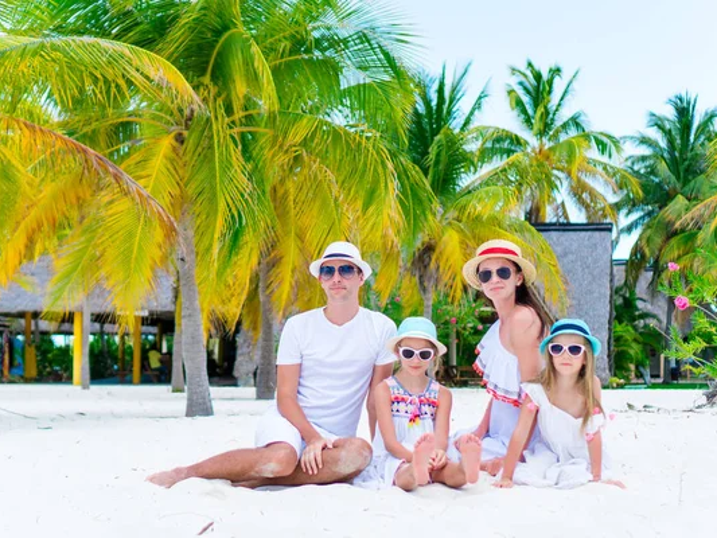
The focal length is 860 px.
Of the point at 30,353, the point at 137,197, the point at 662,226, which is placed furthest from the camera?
the point at 662,226

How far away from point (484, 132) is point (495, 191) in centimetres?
704

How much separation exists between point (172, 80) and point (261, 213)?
219cm

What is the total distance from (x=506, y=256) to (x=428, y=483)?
1.20 metres

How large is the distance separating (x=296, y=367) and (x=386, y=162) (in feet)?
16.8

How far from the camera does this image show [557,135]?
2332 cm

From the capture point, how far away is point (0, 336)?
2797 cm

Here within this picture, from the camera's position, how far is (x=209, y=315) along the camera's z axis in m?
12.8

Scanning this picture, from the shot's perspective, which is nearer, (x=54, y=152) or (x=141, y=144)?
(x=54, y=152)

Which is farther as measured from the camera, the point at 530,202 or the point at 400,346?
the point at 530,202

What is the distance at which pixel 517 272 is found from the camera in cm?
448

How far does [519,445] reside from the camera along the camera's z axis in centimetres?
419

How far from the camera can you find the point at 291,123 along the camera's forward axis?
9.00 metres

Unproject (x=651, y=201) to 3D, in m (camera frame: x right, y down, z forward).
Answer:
(9.64, -2.23, 28.60)

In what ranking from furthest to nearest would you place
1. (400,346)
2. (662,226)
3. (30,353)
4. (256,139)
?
1. (662,226)
2. (30,353)
3. (256,139)
4. (400,346)

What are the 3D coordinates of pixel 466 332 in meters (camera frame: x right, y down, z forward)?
(2.43, 1.44, 19.55)

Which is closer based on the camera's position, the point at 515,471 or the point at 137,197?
the point at 515,471

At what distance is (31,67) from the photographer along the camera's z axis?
725 centimetres

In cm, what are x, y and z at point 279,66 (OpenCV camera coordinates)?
(-86, -220, 936)

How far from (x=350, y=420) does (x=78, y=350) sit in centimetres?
1681

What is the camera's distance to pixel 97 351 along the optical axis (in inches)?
935

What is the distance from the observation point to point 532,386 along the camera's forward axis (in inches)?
166

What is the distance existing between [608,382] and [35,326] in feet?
47.3
